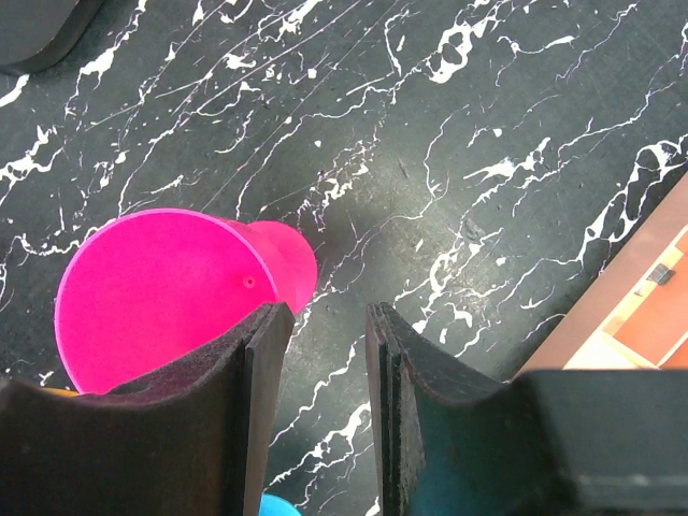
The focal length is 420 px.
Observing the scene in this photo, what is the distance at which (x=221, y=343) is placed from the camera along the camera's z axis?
100mm

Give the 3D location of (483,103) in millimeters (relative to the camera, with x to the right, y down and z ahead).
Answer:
(96, -110, 292)

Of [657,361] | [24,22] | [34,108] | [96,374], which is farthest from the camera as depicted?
[34,108]

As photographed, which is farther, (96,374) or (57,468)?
(96,374)

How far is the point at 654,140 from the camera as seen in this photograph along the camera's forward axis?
288 millimetres

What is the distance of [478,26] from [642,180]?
0.511ft

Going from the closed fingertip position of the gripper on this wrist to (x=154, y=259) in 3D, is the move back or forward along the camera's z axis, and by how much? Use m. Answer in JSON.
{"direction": "forward", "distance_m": 0.032}

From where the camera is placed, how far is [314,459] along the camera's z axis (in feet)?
1.073

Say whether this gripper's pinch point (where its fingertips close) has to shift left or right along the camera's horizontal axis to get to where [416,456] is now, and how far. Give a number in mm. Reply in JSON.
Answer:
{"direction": "right", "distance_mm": 20}

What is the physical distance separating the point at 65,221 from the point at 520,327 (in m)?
0.350

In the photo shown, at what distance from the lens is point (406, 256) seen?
306mm

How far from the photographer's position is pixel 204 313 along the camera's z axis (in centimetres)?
22.7

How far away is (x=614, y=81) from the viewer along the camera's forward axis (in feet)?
0.938

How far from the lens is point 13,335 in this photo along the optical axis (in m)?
0.330

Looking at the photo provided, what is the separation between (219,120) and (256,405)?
0.253 m

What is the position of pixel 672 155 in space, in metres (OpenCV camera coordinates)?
(0.226, -0.074, 0.289)

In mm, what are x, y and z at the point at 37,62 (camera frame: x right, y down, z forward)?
(-216, -140, 294)

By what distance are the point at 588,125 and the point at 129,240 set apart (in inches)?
11.62

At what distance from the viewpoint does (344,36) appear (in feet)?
0.960

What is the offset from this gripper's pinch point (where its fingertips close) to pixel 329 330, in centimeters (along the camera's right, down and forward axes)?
(-0.3, 3.4, 16.6)

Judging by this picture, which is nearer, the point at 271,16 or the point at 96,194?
the point at 271,16

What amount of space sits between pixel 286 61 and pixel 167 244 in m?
0.180

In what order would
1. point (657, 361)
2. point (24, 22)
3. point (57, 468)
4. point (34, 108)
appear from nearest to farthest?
point (57, 468)
point (657, 361)
point (24, 22)
point (34, 108)

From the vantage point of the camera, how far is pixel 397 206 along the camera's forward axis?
30.3 centimetres

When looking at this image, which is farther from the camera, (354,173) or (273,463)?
(273,463)

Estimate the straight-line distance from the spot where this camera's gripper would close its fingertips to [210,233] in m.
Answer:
0.079

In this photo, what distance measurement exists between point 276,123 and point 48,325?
0.778 ft
